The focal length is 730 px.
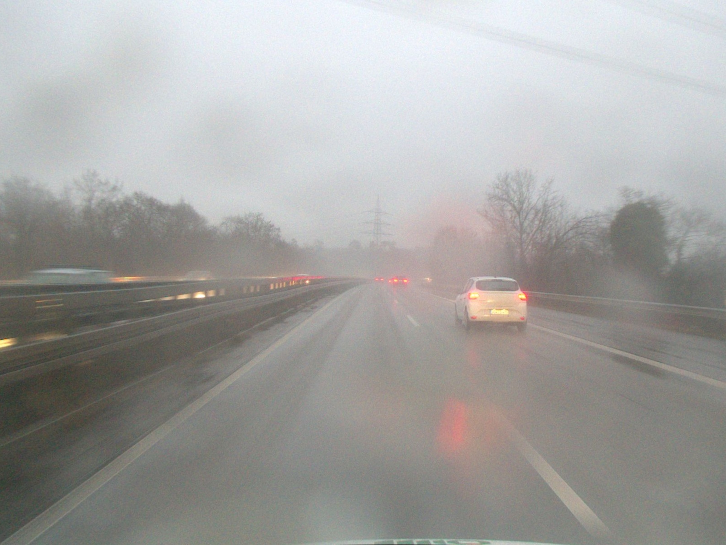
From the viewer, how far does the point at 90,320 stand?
1227cm

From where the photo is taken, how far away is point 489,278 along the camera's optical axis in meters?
19.6

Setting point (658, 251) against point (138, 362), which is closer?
point (138, 362)

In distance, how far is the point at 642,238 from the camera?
3535 cm

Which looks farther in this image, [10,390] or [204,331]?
[204,331]

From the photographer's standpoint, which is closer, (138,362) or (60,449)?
(60,449)

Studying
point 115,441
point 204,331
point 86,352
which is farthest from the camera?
point 204,331

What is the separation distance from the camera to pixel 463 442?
22.4ft

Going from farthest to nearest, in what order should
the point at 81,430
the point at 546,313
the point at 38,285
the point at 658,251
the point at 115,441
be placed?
the point at 658,251
the point at 546,313
the point at 38,285
the point at 81,430
the point at 115,441

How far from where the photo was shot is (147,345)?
13517 mm

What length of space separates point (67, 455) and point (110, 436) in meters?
0.71

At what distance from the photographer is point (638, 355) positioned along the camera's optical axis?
565 inches

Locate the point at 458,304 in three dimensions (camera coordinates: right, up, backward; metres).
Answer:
(2.56, -0.81, -19.42)

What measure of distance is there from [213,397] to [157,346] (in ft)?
12.0

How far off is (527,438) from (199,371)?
6.06 m

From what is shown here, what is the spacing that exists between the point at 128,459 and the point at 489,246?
570 inches

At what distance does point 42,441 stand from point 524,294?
1463 cm

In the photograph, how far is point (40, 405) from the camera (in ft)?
24.2

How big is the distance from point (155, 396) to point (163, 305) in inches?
145

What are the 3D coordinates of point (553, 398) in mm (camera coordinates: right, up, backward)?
(2428, -1536, -9244)

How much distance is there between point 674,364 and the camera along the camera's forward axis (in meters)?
12.7

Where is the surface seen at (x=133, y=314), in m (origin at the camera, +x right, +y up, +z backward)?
(-4.24, -0.75, -13.77)

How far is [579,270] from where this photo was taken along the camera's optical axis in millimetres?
48598
